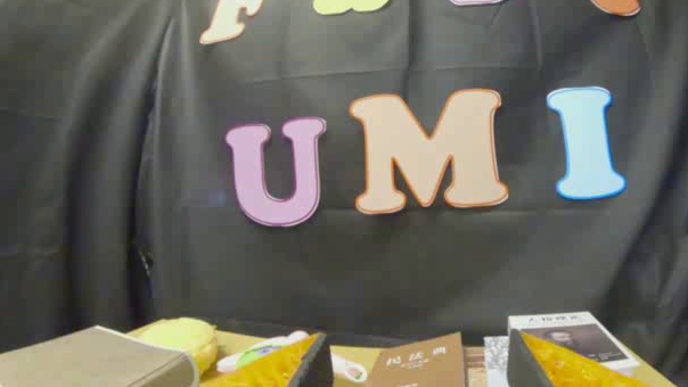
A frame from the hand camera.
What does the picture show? Books and a few other items lie on a surface in front of a black cloth with colourful cut-out letters on it, with two gripper fingers at the bottom edge.
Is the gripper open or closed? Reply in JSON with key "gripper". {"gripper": "open"}
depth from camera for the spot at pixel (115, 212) 1035 millimeters.
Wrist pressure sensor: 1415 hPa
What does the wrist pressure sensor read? The wrist pressure sensor reads 1415 hPa.
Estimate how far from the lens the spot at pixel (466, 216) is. 881 millimeters.
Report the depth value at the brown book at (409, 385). 480 millimeters.
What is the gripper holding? Nothing
